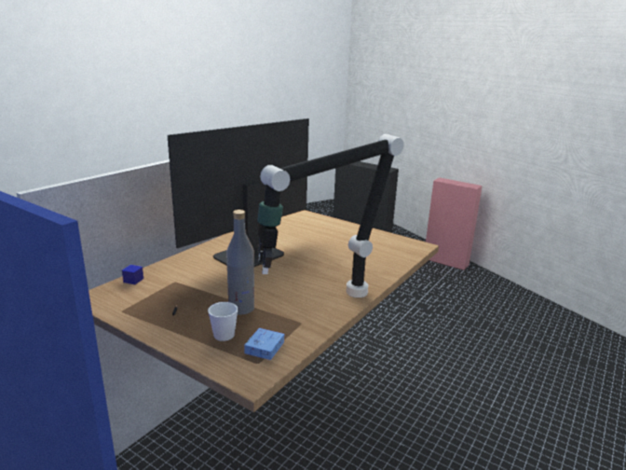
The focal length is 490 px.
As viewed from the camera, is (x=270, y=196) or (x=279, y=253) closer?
(x=270, y=196)

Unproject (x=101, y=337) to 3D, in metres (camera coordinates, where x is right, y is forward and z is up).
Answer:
(-0.749, 1.739, -0.361)

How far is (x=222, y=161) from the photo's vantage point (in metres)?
1.572

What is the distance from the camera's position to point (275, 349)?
1.234 metres

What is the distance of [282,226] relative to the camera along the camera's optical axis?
2.076 m

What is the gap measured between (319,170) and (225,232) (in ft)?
1.741

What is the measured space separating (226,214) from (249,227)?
95 mm

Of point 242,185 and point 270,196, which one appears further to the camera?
point 242,185

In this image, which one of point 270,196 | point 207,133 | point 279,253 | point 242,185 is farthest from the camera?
point 279,253

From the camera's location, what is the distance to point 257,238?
1.745 metres

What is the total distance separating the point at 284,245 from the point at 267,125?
1.547ft

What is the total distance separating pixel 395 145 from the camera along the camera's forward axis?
4.564 ft

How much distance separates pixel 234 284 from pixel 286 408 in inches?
41.20

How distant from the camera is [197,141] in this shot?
148.6 centimetres

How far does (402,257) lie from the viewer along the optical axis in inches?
71.40

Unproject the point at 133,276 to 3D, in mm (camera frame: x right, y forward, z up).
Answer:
(-564, 1545, -130)

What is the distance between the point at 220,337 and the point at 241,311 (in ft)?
0.459

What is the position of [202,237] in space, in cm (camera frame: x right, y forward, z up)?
(-36.2, 160.2, -0.8)

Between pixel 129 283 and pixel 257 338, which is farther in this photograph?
pixel 129 283

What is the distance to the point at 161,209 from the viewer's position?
182.4 centimetres

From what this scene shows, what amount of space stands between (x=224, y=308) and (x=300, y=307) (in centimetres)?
24.7

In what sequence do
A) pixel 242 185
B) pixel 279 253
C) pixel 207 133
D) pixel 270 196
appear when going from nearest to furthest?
pixel 270 196
pixel 207 133
pixel 242 185
pixel 279 253

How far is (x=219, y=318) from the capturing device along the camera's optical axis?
1.250 m
